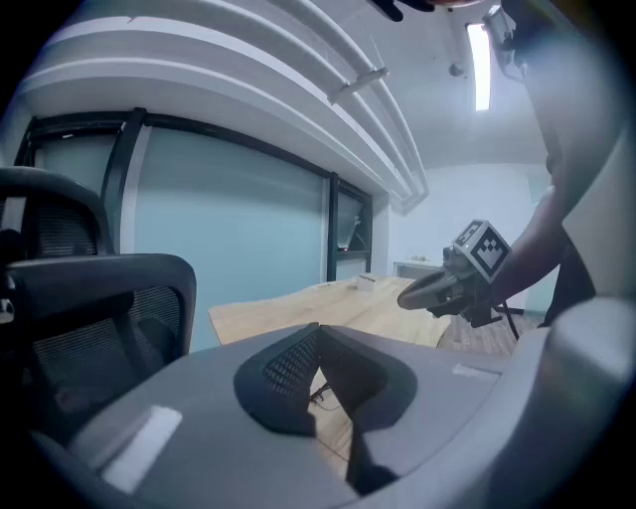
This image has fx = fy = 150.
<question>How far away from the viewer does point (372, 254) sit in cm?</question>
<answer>About 244 cm.</answer>
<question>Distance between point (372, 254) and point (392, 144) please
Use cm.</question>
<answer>I get 164 cm.</answer>
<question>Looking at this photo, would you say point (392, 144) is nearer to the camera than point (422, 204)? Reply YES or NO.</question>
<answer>YES.</answer>
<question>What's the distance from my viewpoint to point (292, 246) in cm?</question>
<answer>It's 139 cm away.</answer>
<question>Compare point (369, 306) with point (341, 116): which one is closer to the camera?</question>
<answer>The nearer one is point (369, 306).</answer>
